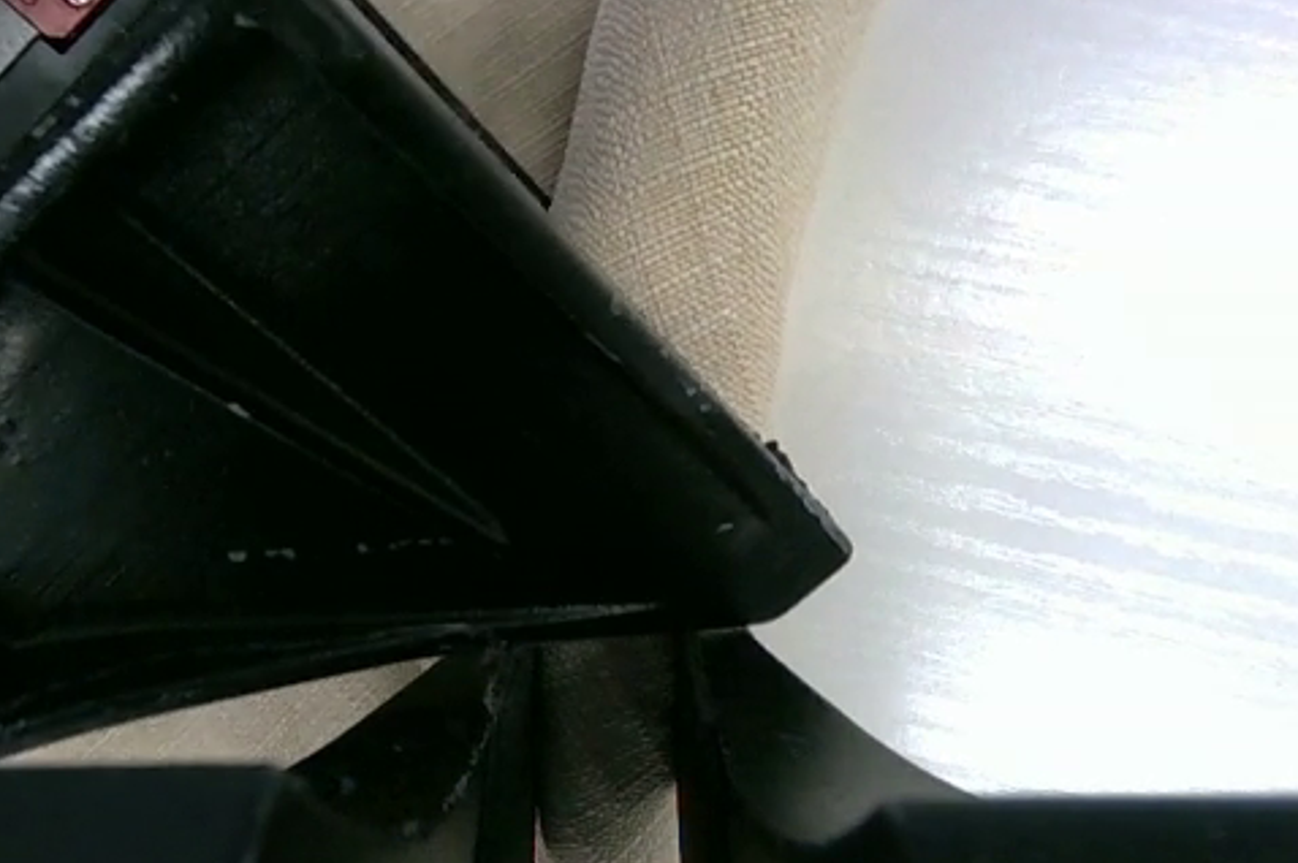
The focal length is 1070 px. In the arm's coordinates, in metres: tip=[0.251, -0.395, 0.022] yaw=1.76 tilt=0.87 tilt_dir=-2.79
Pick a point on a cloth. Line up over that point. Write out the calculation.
Cloth: pixel (661, 66)
Going straight down, the gripper lands at: (621, 571)
Error right in the picture ≈ 0.013 m
Error up in the picture ≈ 0.063 m
Picture right, in the arm's axes = (cos(yaw), sin(yaw)) = (cos(1.76), sin(1.76)) = (-0.188, 0.982)
Picture up, in the arm's axes = (-sin(yaw), cos(yaw)) = (-0.982, -0.188)
Move = error right × picture right + error up × picture up = 0.013 × (-0.188, 0.982) + 0.063 × (-0.982, -0.188) = (-0.064, 0.001) m
Goal = tip + move = (0.251, -0.395) + (-0.064, 0.001) = (0.187, -0.394) m
Distance to move = √((-0.064)² + 0.001²) = 0.064 m
Already lined up (within 0.02 m)? 0.064 ≥ 0.02, so no
